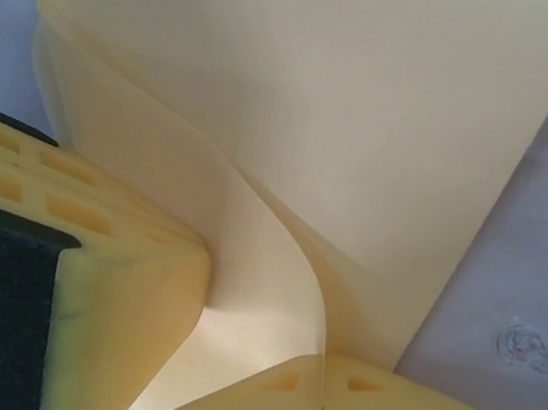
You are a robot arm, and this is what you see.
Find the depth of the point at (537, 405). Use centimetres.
Maybe 7.7 cm.
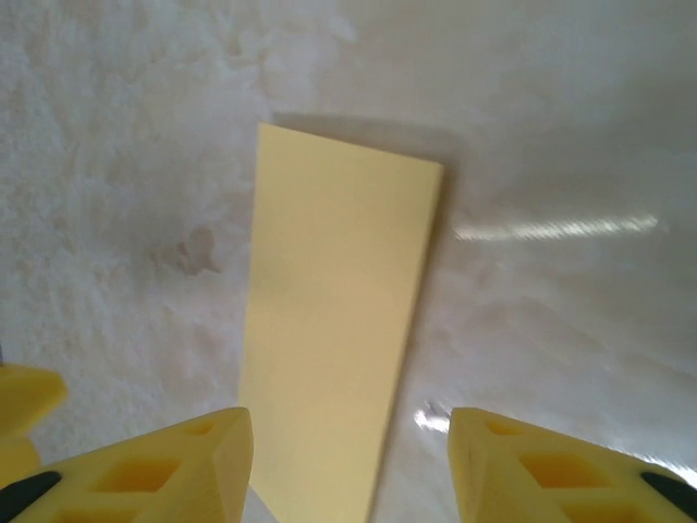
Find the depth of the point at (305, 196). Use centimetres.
Maybe 18.6 cm.
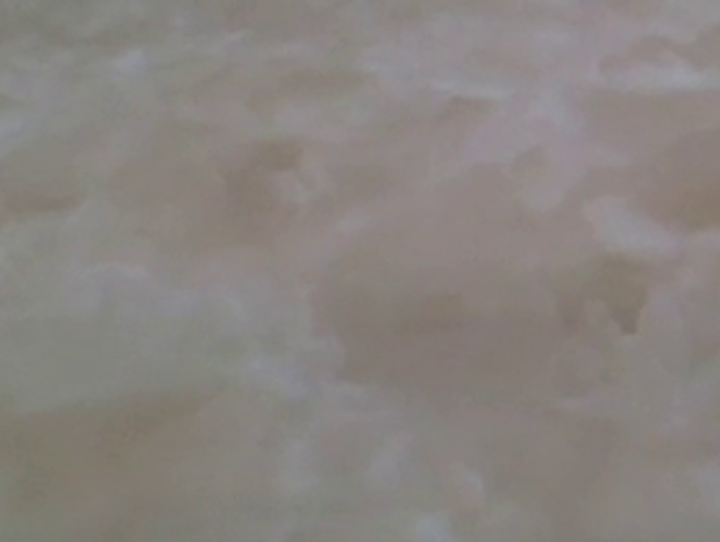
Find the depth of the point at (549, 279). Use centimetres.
Maybe 23.2 cm.
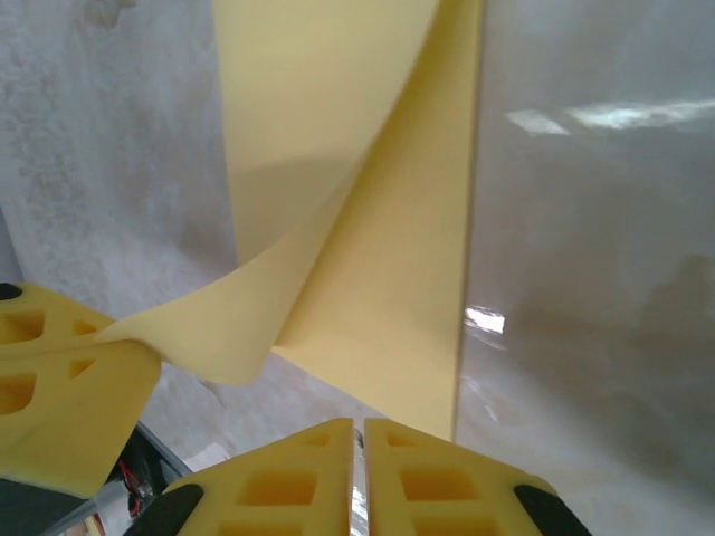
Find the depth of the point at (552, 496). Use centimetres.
Maybe 6.0 cm.
